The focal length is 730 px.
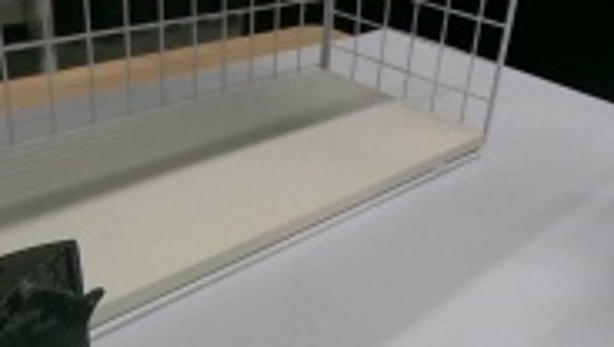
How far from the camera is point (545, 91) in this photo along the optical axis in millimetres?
649

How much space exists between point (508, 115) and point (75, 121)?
1.083 ft

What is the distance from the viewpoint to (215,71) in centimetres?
57.6

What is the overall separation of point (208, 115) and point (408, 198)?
14.3 centimetres

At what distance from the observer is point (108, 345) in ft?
0.984

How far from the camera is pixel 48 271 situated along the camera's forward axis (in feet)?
0.280

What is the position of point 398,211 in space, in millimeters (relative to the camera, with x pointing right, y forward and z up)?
(55, 424, -23)

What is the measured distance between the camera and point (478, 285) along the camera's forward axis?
0.361 meters

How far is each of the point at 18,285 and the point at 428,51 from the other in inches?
26.14

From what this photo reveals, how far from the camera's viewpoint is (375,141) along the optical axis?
47.4 cm

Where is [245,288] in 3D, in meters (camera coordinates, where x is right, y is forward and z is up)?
(-0.028, 0.342, -0.055)

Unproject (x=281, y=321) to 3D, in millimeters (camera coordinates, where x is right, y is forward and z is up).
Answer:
(-11, 322, -67)

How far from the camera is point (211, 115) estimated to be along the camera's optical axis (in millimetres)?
487

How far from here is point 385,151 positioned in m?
0.461

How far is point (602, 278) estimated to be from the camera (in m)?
0.375
